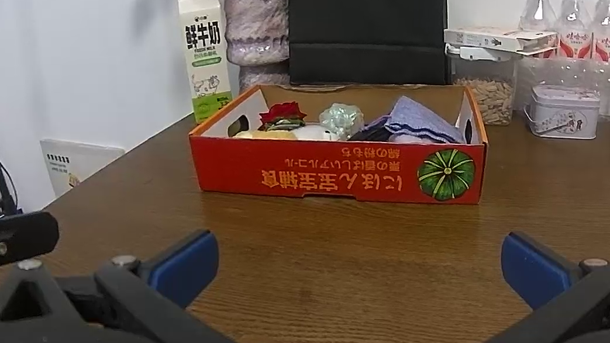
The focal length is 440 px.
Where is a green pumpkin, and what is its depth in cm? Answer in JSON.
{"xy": [446, 175], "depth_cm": 43.2}
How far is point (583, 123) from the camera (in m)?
0.588
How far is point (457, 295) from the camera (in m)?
0.316
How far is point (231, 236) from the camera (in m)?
0.401
